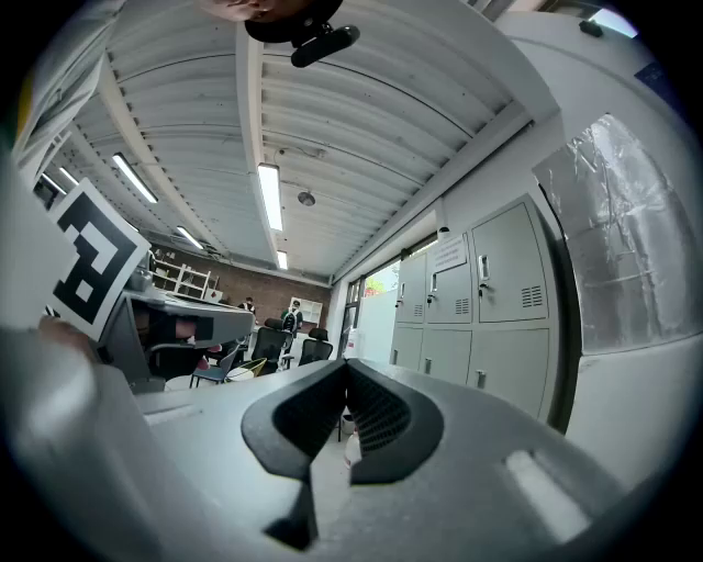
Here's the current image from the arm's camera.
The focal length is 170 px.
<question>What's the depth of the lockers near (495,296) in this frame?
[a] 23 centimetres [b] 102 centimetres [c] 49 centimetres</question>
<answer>[c]</answer>
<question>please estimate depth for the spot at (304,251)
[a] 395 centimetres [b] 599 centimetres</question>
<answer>[a]</answer>
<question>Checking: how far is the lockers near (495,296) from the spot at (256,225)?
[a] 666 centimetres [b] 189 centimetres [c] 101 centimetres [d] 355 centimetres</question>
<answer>[d]</answer>
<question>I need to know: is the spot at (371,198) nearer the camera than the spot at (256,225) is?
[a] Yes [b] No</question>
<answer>[a]</answer>
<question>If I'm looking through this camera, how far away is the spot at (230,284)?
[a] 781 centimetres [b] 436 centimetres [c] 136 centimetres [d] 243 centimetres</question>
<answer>[b]</answer>
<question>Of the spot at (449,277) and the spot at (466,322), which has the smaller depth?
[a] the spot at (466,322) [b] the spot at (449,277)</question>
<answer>[a]</answer>
